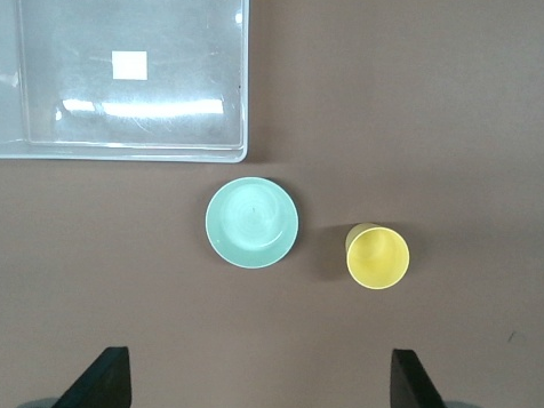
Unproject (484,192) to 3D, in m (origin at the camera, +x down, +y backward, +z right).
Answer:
(-0.016, -0.597, 0.292)

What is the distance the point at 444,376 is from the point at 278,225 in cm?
33.5

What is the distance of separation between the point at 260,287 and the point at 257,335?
0.073m

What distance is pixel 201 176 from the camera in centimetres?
60.8

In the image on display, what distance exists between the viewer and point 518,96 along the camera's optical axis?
22.67 inches

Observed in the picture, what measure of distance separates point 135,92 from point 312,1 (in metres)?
0.259

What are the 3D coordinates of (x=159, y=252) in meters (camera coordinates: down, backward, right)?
(0.067, -0.626, -0.157)

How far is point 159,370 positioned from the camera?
0.654 metres

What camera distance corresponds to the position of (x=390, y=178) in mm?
599

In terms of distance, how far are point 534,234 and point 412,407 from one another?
1.918 feet

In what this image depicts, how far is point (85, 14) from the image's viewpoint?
1.899ft

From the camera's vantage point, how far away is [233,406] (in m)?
0.660

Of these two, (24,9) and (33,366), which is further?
(33,366)

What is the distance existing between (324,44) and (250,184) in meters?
0.208

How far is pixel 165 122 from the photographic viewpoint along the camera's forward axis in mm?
598

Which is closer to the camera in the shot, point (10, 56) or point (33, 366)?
point (10, 56)

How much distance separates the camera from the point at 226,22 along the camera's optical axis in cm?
57.4

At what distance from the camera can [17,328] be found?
65.1 centimetres

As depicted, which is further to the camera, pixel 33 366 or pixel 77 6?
pixel 33 366

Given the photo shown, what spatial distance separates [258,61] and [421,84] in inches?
8.49

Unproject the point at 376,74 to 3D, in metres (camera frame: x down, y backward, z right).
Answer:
(-0.170, -0.578, 0.138)
